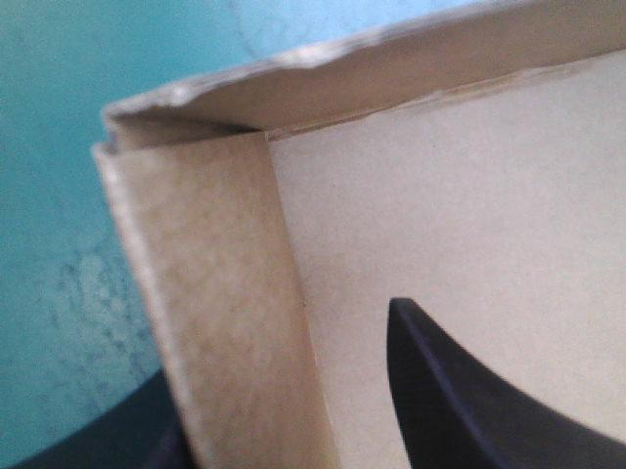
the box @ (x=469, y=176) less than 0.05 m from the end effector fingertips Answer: no
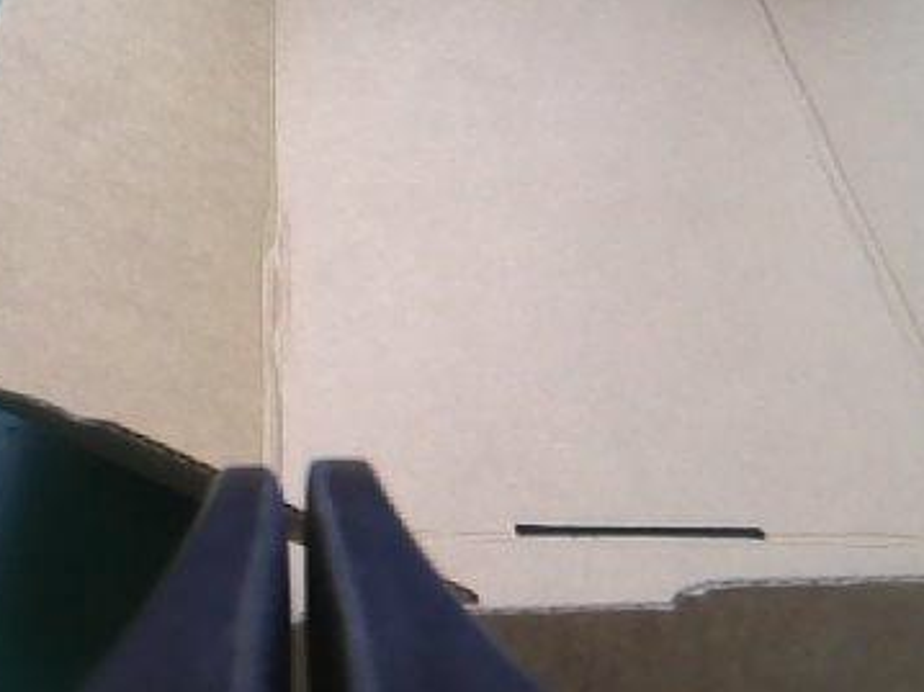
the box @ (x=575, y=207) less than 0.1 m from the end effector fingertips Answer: no
